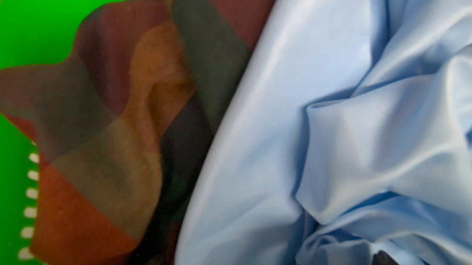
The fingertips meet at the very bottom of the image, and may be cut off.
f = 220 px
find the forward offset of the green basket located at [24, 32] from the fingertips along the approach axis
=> 5.6 cm or so.
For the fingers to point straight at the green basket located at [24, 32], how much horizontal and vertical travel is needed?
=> Shift it 11.8 cm to the left and 8.4 cm up.
